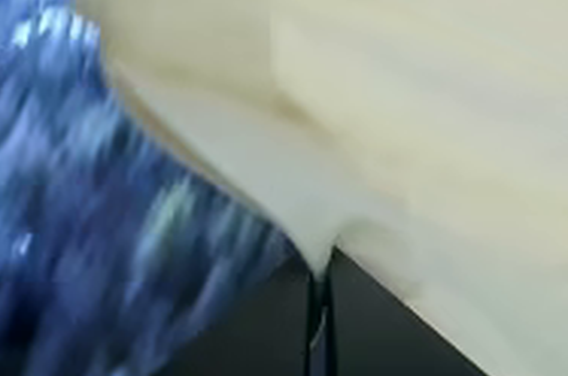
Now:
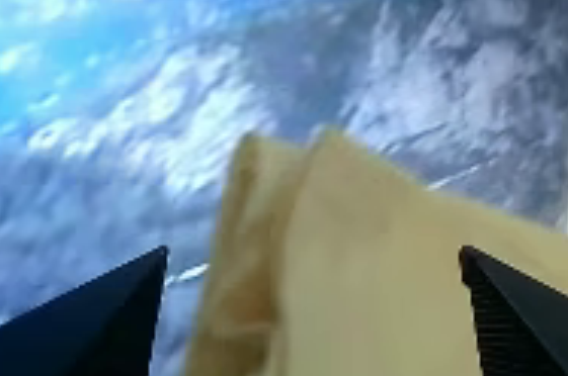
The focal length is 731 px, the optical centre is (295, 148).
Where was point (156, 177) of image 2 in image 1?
out of view
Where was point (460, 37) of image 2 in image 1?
out of view
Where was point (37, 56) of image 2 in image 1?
out of view
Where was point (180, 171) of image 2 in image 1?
out of view
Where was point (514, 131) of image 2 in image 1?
out of view
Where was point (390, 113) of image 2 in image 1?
out of view
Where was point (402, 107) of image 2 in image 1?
out of view
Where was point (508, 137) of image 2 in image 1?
out of view
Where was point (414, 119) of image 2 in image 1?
out of view
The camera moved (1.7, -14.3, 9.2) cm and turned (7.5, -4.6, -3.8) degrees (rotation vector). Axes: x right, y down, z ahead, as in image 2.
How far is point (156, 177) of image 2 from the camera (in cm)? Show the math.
Same point in image 1: out of view, so can't triangulate
Estimated depth ≈ 25.1 cm
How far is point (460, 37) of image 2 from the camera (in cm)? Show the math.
Same point in image 1: out of view, so can't triangulate
Estimated depth ≈ 32.9 cm
